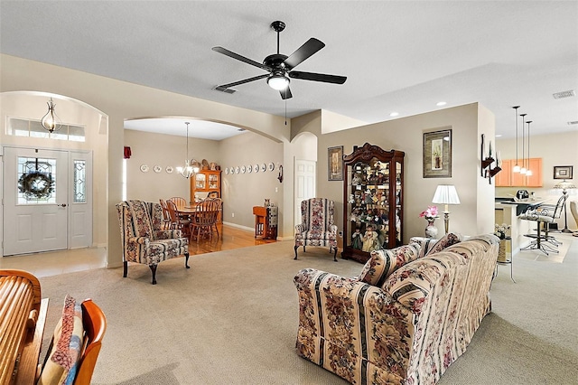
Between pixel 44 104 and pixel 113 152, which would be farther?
pixel 44 104

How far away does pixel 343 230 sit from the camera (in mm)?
5145

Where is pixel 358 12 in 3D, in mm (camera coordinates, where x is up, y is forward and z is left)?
(1711, 2648, -656)

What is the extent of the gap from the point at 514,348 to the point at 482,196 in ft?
8.12

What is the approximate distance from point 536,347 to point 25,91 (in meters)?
6.31

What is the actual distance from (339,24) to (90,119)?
5628mm

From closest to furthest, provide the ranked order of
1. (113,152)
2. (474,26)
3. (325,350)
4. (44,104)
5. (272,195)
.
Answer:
(325,350) → (474,26) → (113,152) → (44,104) → (272,195)

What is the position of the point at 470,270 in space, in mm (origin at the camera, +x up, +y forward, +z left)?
(-561, 2002, -1300)

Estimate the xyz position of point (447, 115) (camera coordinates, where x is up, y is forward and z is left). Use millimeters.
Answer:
(1163, 4199, -2387)

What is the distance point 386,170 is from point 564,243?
5.12 metres

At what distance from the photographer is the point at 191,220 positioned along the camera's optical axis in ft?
22.2

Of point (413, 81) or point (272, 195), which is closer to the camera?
point (413, 81)

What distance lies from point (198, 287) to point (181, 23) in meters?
3.02

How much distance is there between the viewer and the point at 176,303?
3.08 meters

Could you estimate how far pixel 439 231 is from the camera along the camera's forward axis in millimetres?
4324

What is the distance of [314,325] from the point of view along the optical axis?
2049mm

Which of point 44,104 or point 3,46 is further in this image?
point 44,104

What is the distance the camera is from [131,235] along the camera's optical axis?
4.02 m

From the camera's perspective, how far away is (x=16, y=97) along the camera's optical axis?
5.08m

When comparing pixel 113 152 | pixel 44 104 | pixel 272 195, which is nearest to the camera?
pixel 113 152

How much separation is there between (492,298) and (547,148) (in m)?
7.56

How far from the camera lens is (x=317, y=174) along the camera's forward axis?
20.3 ft

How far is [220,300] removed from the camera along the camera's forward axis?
10.3ft
